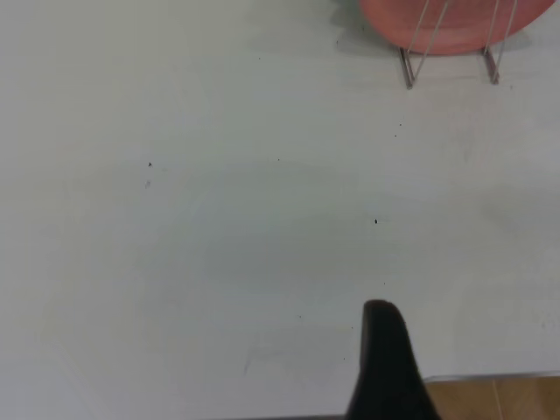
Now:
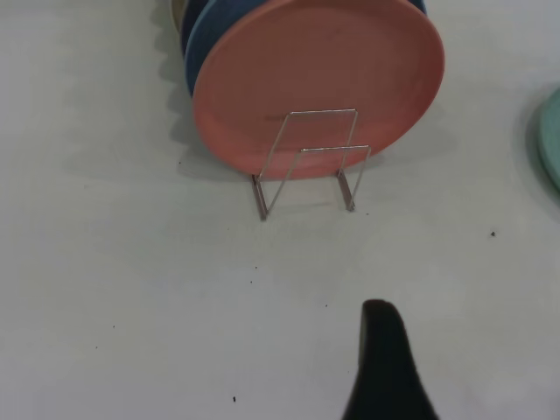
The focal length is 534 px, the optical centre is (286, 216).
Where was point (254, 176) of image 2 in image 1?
[403, 50]
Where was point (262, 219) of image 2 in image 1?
[409, 87]
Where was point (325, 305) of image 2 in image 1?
[464, 160]
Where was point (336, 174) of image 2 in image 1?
[482, 52]
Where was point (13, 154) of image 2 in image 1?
[207, 34]
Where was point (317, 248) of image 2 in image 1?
[459, 113]
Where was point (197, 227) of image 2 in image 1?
[350, 92]
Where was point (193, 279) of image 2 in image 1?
[345, 132]
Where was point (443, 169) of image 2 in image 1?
out of view
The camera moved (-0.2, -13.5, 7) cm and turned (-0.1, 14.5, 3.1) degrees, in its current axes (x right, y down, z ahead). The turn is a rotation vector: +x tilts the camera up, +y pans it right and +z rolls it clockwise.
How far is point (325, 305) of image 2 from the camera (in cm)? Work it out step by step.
In image 1: (464, 160)
Lens distortion: small
Without the rotation = (464, 160) rotated by (0.1, -14.5, -3.1) degrees = (320, 156)
Parallax in y = 156 - 305 = -149 px
Pixels from centre = 156 - 216 = -60 px
Depth = (focal length × move down - pixels from centre × move ahead) / parallax = (534 × (-13.5) - (-60) × 7) / (-149) = (-7209 - (-420)) / (-149) = -6789 / (-149) = 45.6 cm
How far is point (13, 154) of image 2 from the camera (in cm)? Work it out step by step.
In image 1: (207, 34)
Lens distortion: small
Without the rotation = (207, 34) rotated by (0.1, -14.5, -3.1) degrees = (49, 28)
Parallax in y = 28 - 154 = -126 px
Pixels from centre = 28 - 216 = -188 px
Depth = (focal length × move down - pixels from centre × move ahead) / parallax = (534 × (-13.5) - (-188) × 7) / (-126) = (-7209 - (-1316)) / (-126) = -5893 / (-126) = 46.8 cm
